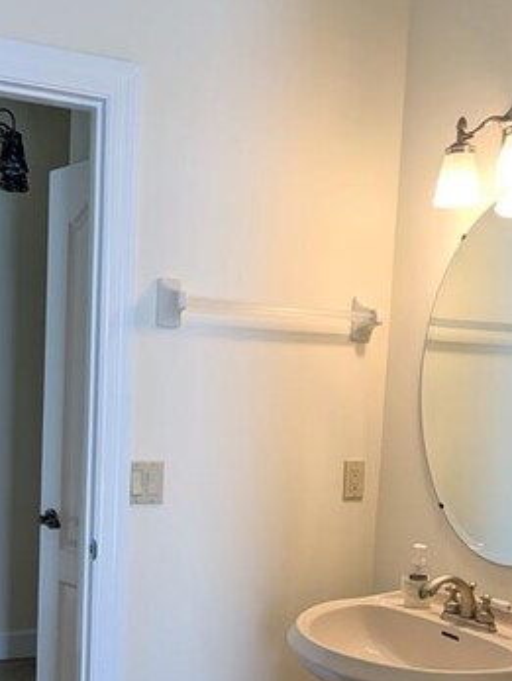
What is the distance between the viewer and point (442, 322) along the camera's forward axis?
2411 mm

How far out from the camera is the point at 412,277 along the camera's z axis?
8.32ft

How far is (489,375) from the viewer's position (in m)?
2.27

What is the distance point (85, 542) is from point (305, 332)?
83 cm

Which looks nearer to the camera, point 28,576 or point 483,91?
point 483,91

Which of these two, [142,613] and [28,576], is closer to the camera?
[142,613]

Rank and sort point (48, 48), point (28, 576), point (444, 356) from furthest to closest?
1. point (28, 576)
2. point (444, 356)
3. point (48, 48)

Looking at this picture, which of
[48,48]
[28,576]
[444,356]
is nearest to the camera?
[48,48]

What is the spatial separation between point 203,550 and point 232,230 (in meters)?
0.85

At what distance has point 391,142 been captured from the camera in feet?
8.56

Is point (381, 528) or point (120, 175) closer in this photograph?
point (120, 175)

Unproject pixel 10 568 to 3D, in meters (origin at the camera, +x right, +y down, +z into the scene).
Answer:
(-1.17, 1.09, 3.87)

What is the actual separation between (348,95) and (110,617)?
1.55m

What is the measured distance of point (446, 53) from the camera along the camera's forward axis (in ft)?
8.21

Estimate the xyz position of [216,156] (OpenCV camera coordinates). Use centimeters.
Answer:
(-11, -46, 229)

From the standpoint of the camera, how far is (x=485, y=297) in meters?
2.30

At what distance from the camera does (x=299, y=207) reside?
8.01ft

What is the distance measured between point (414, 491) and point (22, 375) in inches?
84.9

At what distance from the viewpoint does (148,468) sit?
2.16m

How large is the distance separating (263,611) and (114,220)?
1.14m

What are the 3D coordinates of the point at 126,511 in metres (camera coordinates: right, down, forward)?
(-0.33, 0.44, 2.13)

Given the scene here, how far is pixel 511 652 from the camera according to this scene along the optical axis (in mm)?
1919

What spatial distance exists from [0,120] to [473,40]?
7.02ft
